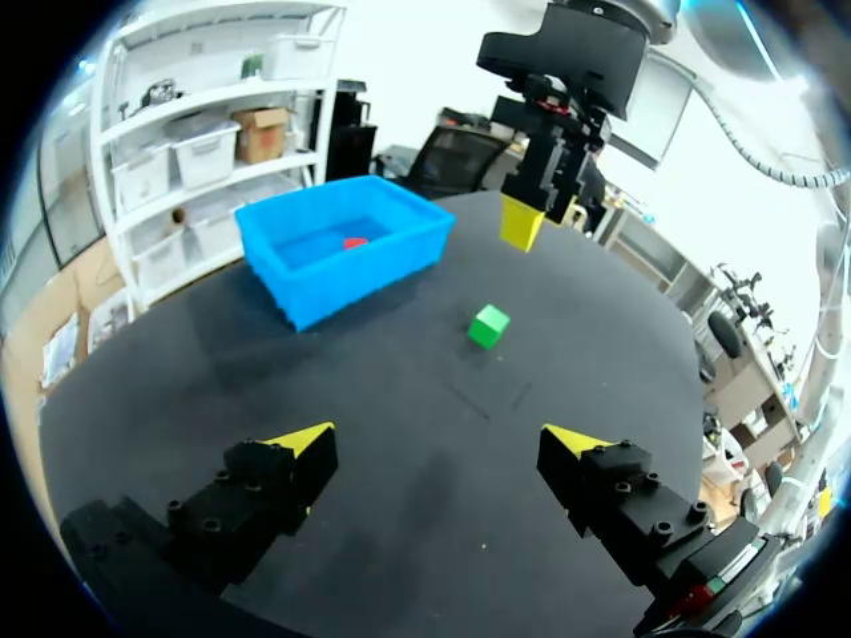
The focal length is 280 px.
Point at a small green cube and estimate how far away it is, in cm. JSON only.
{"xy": [492, 322], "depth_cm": 28.5}
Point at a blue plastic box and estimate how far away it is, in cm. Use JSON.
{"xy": [297, 231], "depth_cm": 33.6}
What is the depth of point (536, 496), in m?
0.19
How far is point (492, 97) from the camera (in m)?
2.19
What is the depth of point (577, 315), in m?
0.39
